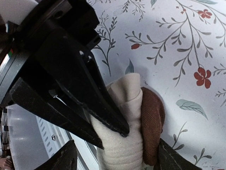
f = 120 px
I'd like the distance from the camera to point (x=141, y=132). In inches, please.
3.4 inches

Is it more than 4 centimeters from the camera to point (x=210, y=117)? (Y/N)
Y

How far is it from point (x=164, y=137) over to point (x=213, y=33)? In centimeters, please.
11.1 centimeters

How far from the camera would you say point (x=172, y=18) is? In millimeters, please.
109 millimeters

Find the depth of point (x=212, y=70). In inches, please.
3.1 inches

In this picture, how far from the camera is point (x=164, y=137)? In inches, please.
3.6 inches

